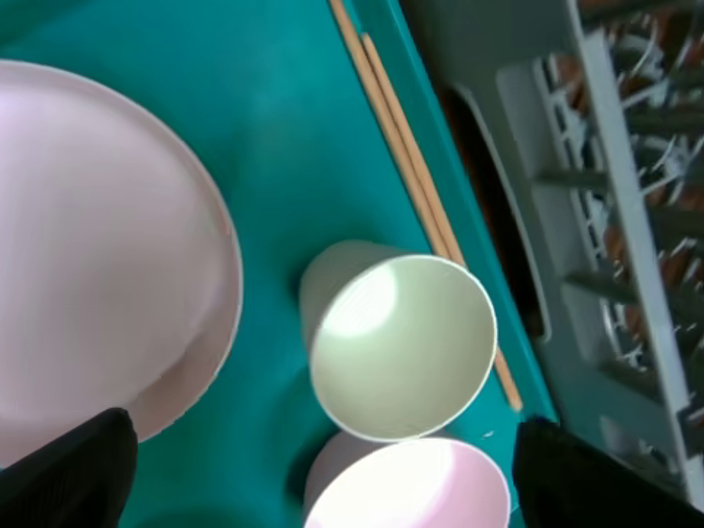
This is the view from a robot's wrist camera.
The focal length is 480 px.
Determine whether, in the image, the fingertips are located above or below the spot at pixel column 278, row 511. above
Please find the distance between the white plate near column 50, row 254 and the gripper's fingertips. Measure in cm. 18.5 centimeters
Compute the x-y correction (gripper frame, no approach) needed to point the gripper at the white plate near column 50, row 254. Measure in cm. left: 12.9 centimeters / down: 2.1 centimeters
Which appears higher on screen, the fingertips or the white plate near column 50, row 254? the white plate near column 50, row 254
